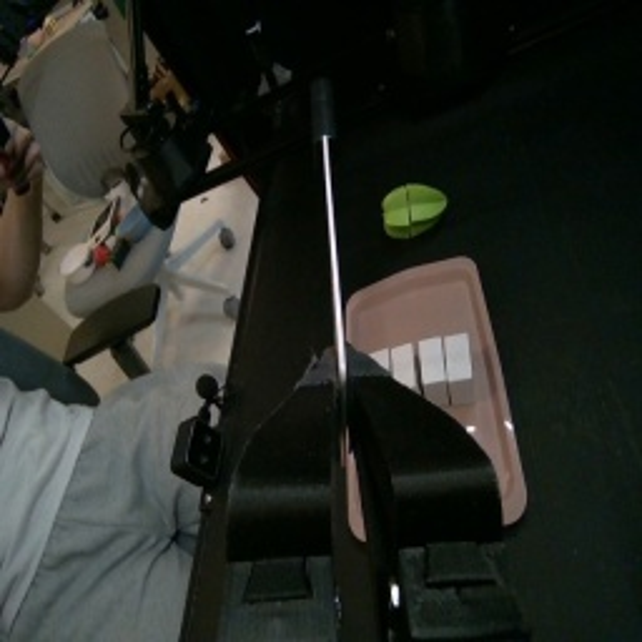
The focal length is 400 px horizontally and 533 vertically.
Query: Given 20 in, is the spot at (211, 329) nearer the camera than that?
Result: No
Query: How far is the seated person at (63, 515) from where the picture was taken in inches? Use a full sentence.
Result: Looking through the camera, the seated person at (63, 515) is about 21.7 in away.
Query: In this photo, does the spot at (314, 593) lie less than 4 in from the point the shot was taken from?
Result: Yes
Query: What's the distance to the spot at (259, 257) from the camera position in inches? Use a full sentence.
Result: Seen from the camera, the spot at (259, 257) lies at a depth of 22.4 in.
Query: How far is the spot at (359, 563) from where the picture was taken in inches? Use a full sentence.
Result: Judging by eye, the spot at (359, 563) is 13.1 in from the camera.
